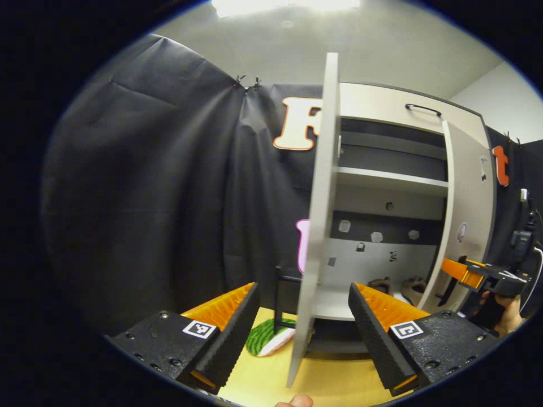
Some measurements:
**Question:** What distance is point (205, 311) from the camera at?
**Answer:** 9.4 cm

**Question:** Point (345, 285) or point (283, 108): which one is farther away from the camera?
**Answer:** point (283, 108)

**Question:** Is the camera more than 60 cm away from the white shoe cabinet located at (396, 107)? Yes or no?
**Answer:** no

**Question:** I want to know how far point (154, 227) is from the white shoe cabinet located at (396, 107).
**Answer:** 91.3 cm

